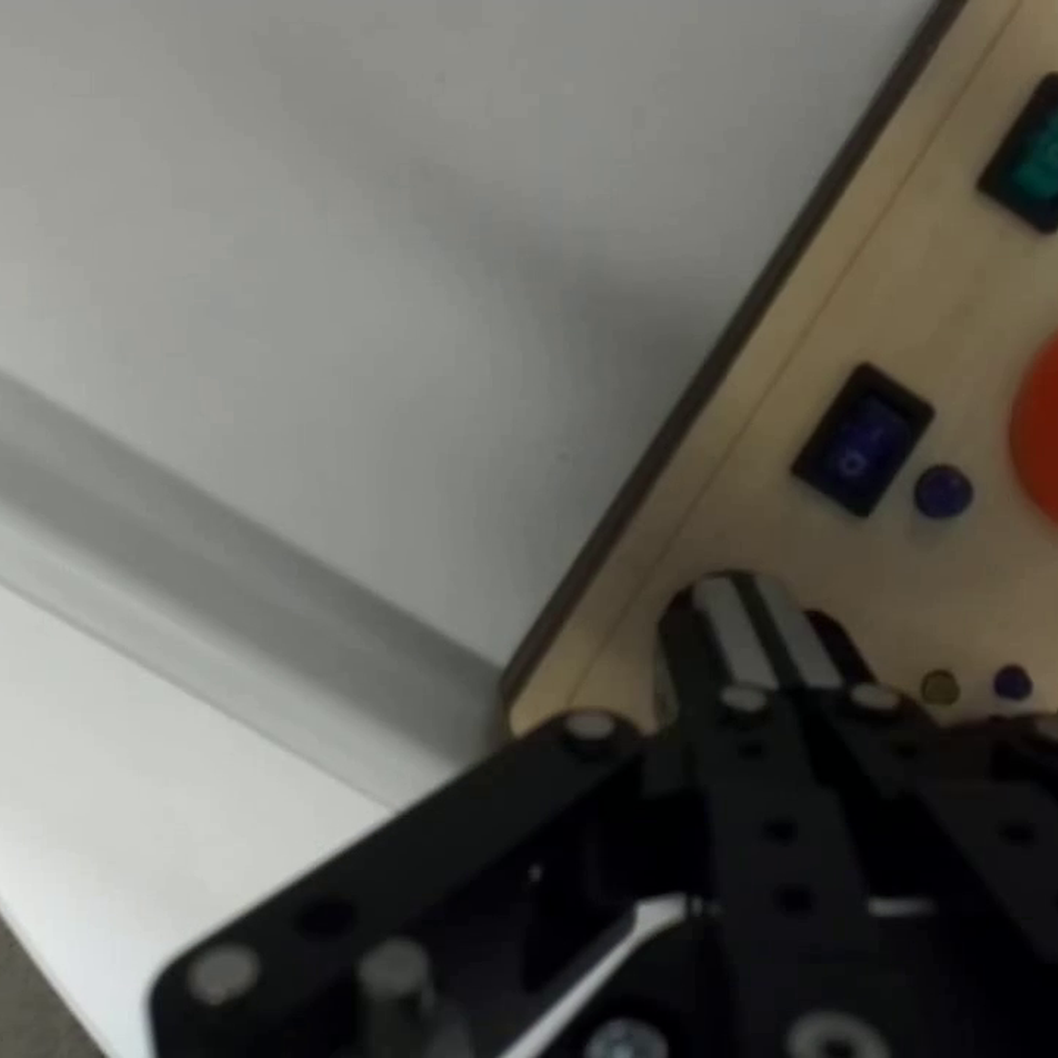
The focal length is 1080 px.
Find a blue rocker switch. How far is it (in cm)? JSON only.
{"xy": [863, 440], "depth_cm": 17.1}
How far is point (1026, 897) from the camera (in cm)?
9.1
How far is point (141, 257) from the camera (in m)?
0.195
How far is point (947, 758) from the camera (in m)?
0.120
